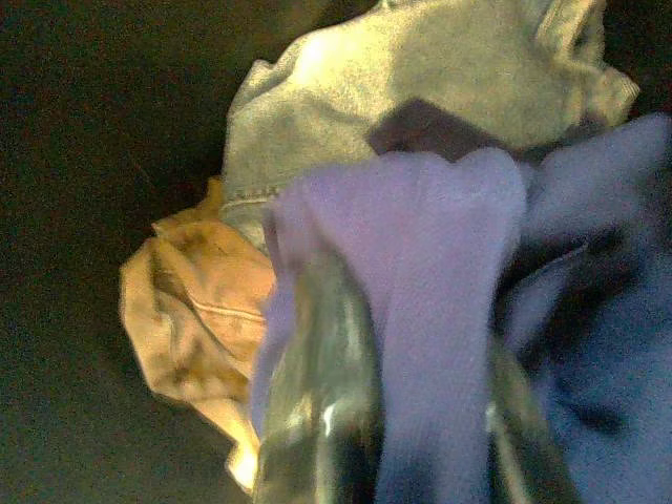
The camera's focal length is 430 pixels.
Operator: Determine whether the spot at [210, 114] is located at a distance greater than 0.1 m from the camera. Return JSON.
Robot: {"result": true}
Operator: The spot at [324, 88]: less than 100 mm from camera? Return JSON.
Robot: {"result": false}
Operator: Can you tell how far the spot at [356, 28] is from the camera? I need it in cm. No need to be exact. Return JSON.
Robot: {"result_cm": 23}
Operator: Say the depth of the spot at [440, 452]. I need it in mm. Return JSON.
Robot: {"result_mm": 54}
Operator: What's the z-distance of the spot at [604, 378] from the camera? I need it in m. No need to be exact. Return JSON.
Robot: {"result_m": 0.08}
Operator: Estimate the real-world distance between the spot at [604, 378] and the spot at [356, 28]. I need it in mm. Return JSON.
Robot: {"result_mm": 216}
